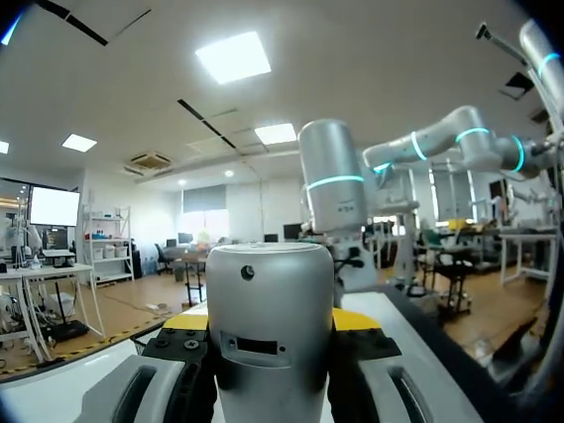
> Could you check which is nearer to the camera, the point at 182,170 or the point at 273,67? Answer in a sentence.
Between the point at 182,170 and the point at 273,67, the one closer to the camera is the point at 273,67.
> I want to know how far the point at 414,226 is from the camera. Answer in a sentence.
In camera coordinates, the point at 414,226 has a depth of 1.92 metres.
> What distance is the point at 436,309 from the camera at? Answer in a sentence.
The range from the camera to the point at 436,309 is 1.46 metres.
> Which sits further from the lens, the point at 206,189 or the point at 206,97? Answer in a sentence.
Depth comparison of the point at 206,97 and the point at 206,189: the farther is the point at 206,189.
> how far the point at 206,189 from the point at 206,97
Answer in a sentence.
A straight line from the point at 206,189 to the point at 206,97 would be 3.34 metres long.
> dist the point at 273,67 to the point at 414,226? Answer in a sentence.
Measured point to point, the point at 273,67 and the point at 414,226 are 2.23 metres apart.
